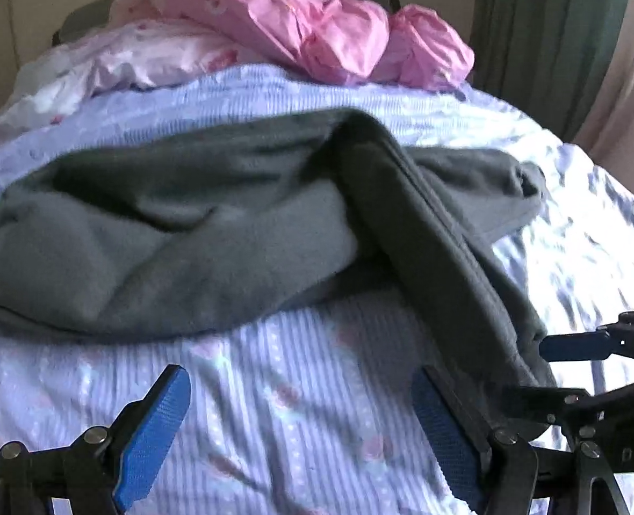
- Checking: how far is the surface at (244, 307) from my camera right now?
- 21.1 cm
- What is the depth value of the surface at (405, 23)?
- 66.6 cm
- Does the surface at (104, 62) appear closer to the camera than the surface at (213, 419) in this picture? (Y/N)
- N
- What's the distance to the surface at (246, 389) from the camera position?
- 20.9 cm
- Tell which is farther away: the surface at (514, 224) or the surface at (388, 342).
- the surface at (514, 224)
